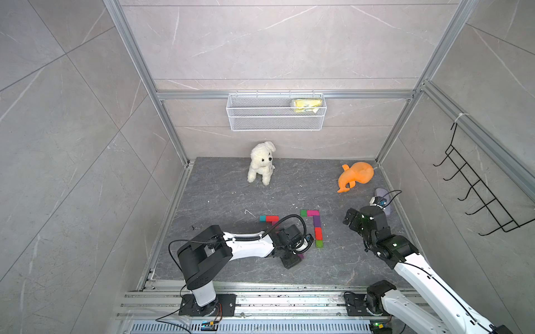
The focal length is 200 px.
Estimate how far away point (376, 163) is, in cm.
125.1
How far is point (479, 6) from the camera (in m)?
0.68
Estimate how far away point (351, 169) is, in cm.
110.6
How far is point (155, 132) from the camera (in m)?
0.97
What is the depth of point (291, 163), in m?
1.22
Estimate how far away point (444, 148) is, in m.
0.81
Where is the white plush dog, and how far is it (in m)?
(261, 159), 0.985 m
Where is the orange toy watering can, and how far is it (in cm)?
(362, 172), 107.4 cm
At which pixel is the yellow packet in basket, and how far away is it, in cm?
(302, 105), 86.6 cm
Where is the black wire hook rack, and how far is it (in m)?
(505, 221), 0.598 m
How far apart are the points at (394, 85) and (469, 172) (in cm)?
47.0
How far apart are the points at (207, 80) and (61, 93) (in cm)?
50.1
